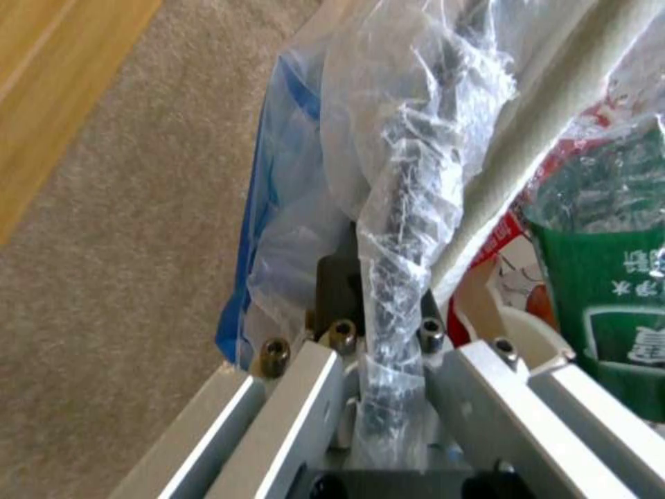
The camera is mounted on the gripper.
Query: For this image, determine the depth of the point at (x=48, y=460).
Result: 26.7 cm
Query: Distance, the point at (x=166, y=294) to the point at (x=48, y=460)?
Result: 12.9 cm
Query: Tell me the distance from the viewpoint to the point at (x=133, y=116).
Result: 32.2 cm
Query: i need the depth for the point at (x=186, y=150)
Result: 33.7 cm
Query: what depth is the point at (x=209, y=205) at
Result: 34.0 cm
